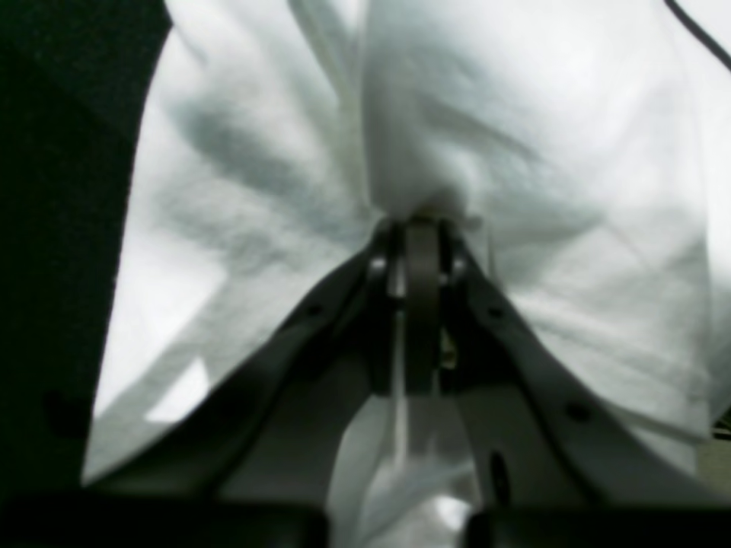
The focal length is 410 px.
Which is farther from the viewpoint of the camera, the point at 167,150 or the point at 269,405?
the point at 167,150

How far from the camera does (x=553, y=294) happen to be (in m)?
0.126

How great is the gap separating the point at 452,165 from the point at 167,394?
0.110 metres

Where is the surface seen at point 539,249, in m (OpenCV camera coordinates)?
(0.055, -0.008, 0.124)

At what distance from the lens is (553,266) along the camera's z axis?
0.125 m

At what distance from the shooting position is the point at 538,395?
6.3cm

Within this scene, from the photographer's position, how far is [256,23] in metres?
0.112

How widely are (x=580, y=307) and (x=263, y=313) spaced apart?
0.099m

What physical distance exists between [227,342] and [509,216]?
0.094 m

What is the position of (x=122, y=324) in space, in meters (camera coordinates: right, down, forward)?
(-0.071, 0.015, 0.130)

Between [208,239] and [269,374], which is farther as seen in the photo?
[208,239]

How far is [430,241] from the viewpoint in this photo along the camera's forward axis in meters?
0.100

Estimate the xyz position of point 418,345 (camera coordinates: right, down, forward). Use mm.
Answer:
(13, 17, 98)

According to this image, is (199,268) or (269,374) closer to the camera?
(269,374)

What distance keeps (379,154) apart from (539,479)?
0.089 meters

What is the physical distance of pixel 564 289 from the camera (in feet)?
0.414

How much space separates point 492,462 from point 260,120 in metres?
0.102

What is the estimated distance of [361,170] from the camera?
121 mm

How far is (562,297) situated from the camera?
126 millimetres

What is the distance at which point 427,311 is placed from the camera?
0.314 feet
